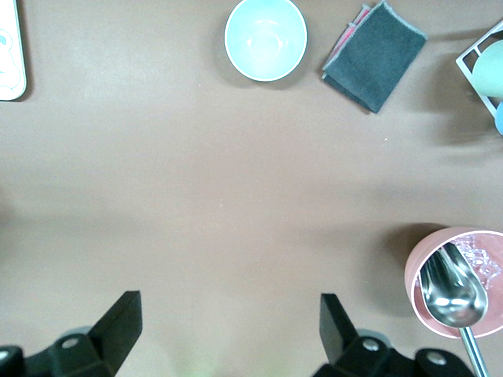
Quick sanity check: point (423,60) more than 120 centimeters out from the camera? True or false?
false
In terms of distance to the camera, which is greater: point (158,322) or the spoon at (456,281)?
point (158,322)
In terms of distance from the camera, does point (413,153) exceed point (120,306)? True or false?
true
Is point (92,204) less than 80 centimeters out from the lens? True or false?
true
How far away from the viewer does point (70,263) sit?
59 centimeters
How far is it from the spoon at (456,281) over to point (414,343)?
19 centimeters
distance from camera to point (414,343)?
62 centimeters
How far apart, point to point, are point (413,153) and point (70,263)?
67 centimeters
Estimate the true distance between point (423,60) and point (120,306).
56 centimeters
